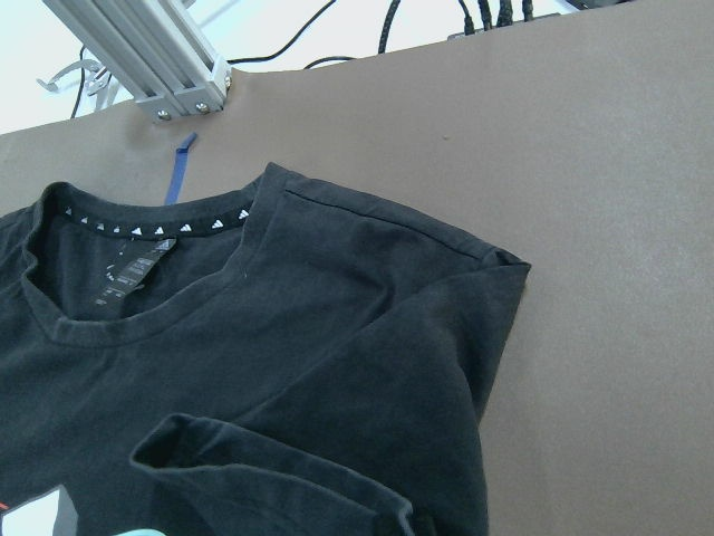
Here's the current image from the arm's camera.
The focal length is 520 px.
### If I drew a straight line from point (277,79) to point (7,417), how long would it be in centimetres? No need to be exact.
27 cm

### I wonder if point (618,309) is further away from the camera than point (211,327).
no

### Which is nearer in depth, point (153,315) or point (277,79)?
point (153,315)

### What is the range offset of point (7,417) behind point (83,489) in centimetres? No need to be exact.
4 cm

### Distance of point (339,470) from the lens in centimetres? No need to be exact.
21 cm

